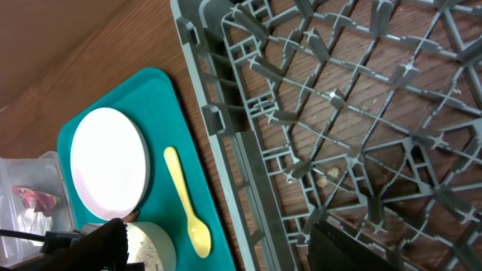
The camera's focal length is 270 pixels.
Q: lateral offset of the dish rack located at (352, 96) from the end effector's fingertips. (Unit: inches) Roughly is fine.
A: right by 6
Q: How much farther forward along the tool axis is the dish rack located at (352, 96) than the fingertips, in inches? Roughly is fine.
A: 8
Q: Quick one: lateral offset from the jaws to the plate located at (111, 164), in inches? Roughly is fine.
A: left by 7
Q: What forward distance along the gripper's axis separates the fingertips from the plate located at (111, 164), in inches? Roughly is fine.
A: 13
